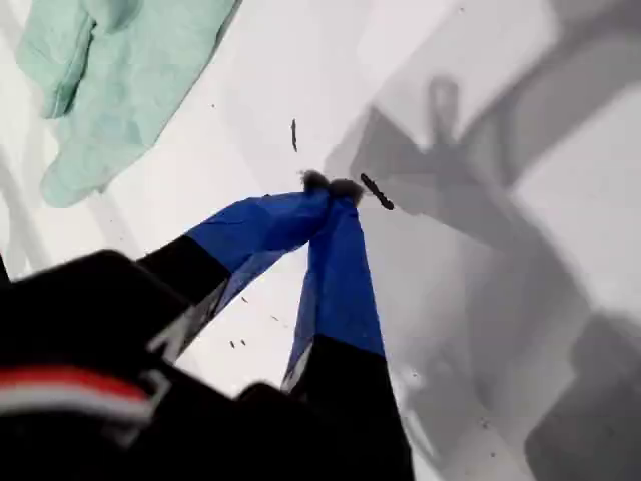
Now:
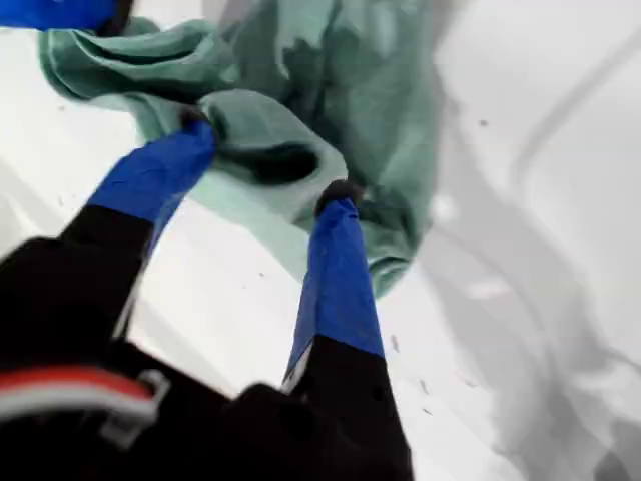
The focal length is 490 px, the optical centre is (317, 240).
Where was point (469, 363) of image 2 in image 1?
[397, 251]
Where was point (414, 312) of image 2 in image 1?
[330, 145]
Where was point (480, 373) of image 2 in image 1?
[410, 272]
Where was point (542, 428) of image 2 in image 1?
[488, 392]
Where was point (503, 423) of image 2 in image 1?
[429, 366]
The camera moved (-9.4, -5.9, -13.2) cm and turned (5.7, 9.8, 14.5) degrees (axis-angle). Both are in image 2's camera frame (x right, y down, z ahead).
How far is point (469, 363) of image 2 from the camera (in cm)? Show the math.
Match in image 1: (397, 251)
Lens distortion: small
With the camera's turn undone = (397, 251) rotated by (-5.7, -9.8, -14.5) degrees = (320, 289)
Parallax in x = 320 - 469 = -149 px
Pixels from centre = 320 - 317 = 3 px
Depth = (focal length × move right - pixels from centre × move ahead) / parallax = (490 × (-9.4) - 3 × (-13.2)) / (-149) = (-4606 - (-39.6)) / (-149) = -4566.4 / (-149) = 30.6 cm
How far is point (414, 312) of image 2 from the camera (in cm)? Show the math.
Match in image 1: (330, 145)
Lens distortion: small
With the camera's turn undone = (330, 145) rotated by (-5.7, -9.8, -14.5) degrees = (229, 204)
Parallax in x = 229 - 414 = -185 px
Pixels from centre = 229 - 317 = -88 px
Depth = (focal length × move right - pixels from centre × move ahead) / parallax = (490 × (-9.4) - (-88) × (-13.2)) / (-185) = (-4606 - 1161.6) / (-185) = -5767.6 / (-185) = 31.2 cm
